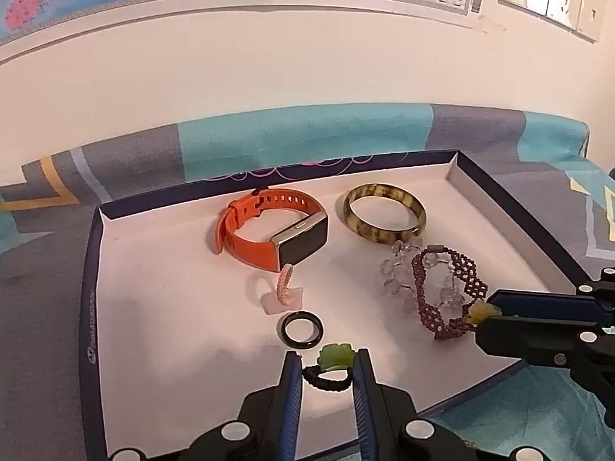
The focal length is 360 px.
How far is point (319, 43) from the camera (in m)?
0.27
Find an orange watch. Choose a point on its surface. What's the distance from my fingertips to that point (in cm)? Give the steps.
Where the fingertips would meet: at (323, 364), depth ≈ 13.1 cm
Orange watch: at (306, 235), depth ≈ 21.3 cm
Forward = object depth − fingertip depth = 21.3 − 13.1 = 8.2 cm
Right of the fingertips ≈ -1.0 cm
Down from the fingertips ≈ -5.5 cm
Distance = √(forward² + right² + down²) = √(8.2² + (-1.0)² + (-5.5)²) = 9.9 cm
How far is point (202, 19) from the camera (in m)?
0.22
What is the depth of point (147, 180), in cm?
26.9
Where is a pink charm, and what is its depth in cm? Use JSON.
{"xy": [284, 298], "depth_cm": 19.9}
